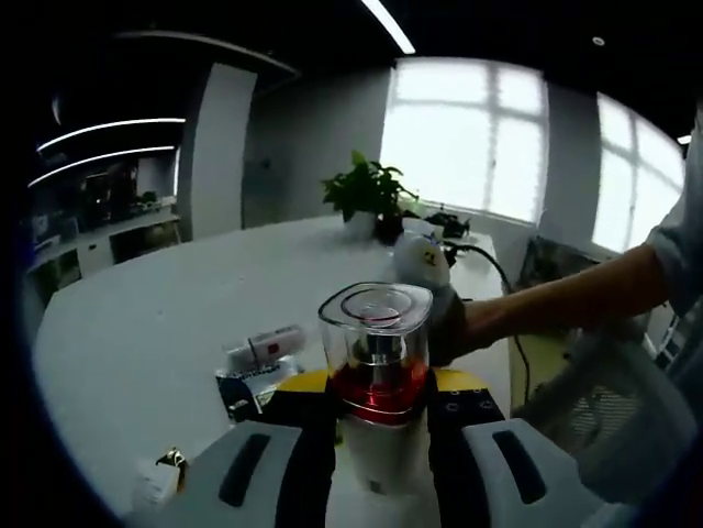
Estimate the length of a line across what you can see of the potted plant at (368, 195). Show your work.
True size ≈ 27.6 cm
Endpoints: (345, 172), (389, 217)
Size in pixels = sqrt((389 - 345)^2 + (217 - 172)^2) = 63 px
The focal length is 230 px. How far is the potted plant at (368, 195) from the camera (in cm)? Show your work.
Distance from the camera = focal length * true size / size in pixels = 230 * 27.6 / 63 = 100.8 cm
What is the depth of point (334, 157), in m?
2.434
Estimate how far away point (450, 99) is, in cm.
183.2
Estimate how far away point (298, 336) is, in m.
0.323
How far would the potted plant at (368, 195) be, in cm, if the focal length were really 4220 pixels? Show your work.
Distance from the camera = focal length * true size / size in pixels = 4220 * 27.6 / 63 = 1848.8 cm
